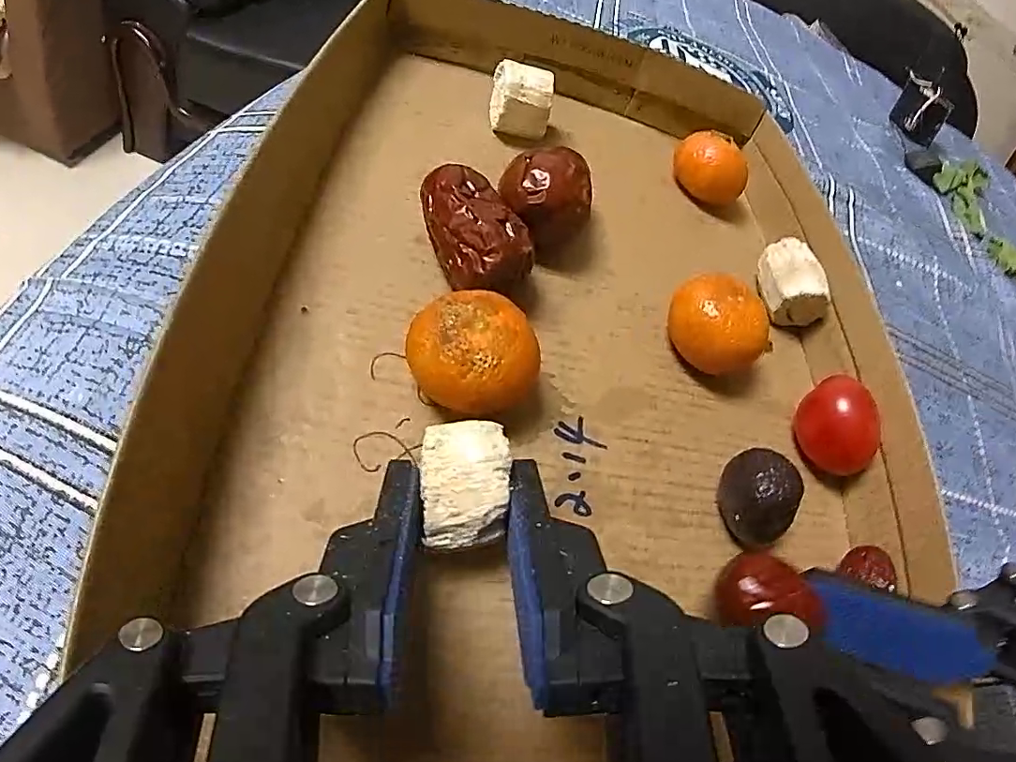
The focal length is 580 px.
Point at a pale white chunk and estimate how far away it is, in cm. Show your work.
Position in the image: (464, 485)
Edge pixels: (462, 420), (471, 548)
Apparent size = sqrt((471 - 462)^2 + (548 - 420)^2) = 128 px
True size: about 2.8 cm
Depth = focal length * true size / apparent size = 580 * 2.8 / 128 = 12.7 cm
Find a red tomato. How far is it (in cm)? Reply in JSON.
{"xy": [837, 425], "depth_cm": 14.9}
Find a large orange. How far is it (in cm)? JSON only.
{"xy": [473, 353], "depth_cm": 12.8}
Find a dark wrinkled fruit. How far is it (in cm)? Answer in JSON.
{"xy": [759, 496], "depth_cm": 12.8}
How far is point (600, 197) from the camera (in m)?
0.218
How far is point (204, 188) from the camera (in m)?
0.180
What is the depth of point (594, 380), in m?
0.161
